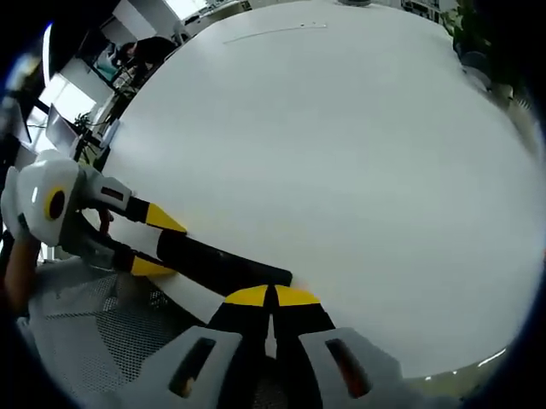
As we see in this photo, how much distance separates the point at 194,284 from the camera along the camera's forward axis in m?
0.155

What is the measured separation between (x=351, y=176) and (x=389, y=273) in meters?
0.086

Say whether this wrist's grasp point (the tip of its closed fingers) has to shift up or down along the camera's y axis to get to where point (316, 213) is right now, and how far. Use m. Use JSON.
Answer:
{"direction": "up", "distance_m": 0.048}

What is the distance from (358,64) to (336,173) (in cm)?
19.2

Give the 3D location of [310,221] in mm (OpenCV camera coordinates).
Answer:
(31, 13, 141)

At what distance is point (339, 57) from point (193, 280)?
1.162ft

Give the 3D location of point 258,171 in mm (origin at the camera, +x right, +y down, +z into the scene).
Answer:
(-13, -31, 170)

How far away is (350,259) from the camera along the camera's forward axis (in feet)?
0.401

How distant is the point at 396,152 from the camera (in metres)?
0.132

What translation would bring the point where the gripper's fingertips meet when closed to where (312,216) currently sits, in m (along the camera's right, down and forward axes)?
(0.021, -0.045, 0.013)

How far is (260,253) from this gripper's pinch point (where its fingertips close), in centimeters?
3.1

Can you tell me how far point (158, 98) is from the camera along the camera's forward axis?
0.344 m

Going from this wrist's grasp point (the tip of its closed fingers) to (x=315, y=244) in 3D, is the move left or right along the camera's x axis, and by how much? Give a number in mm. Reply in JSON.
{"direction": "right", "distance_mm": 22}

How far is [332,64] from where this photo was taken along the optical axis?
0.190 metres

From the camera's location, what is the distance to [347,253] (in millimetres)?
124

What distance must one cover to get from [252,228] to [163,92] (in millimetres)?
464

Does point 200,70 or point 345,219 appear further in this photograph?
point 200,70

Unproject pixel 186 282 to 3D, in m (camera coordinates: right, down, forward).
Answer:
(-0.088, 0.081, 0.158)

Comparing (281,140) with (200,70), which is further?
(200,70)

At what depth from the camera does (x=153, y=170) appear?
0.232 metres

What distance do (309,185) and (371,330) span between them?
133 millimetres

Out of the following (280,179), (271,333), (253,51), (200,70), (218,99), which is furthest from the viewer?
(200,70)

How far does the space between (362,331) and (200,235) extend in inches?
6.69

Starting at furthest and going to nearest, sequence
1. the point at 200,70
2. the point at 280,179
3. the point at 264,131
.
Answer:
the point at 200,70 > the point at 264,131 > the point at 280,179

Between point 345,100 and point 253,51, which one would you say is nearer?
point 345,100

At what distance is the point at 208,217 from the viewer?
172 mm

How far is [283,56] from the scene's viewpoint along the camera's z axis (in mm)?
228
